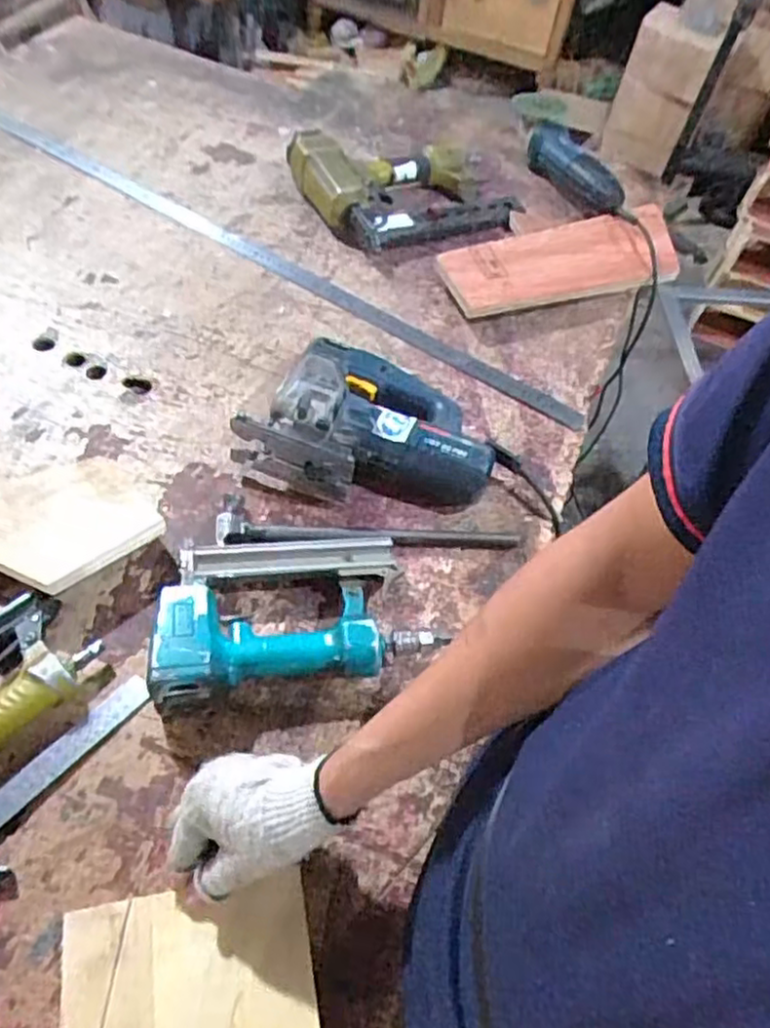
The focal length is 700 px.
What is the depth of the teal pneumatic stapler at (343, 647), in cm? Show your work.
Opposite edges: (146, 680), (446, 639)
Real size ≈ 27.3 cm
Apparent size = sqrt((446 - 146)^2 + (680 - 639)^2) = 303 px
Depth = focal length * real size / apparent size = 700 * 27.3 / 303 = 63.1 cm
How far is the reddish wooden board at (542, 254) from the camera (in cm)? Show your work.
Opposite edges: (447, 291), (671, 240)
Real size ≈ 31.6 cm
Apparent size = sqrt((671 - 447)^2 + (291 - 240)^2) = 230 px
Depth = focal length * real size / apparent size = 700 * 31.6 / 230 = 96.2 cm
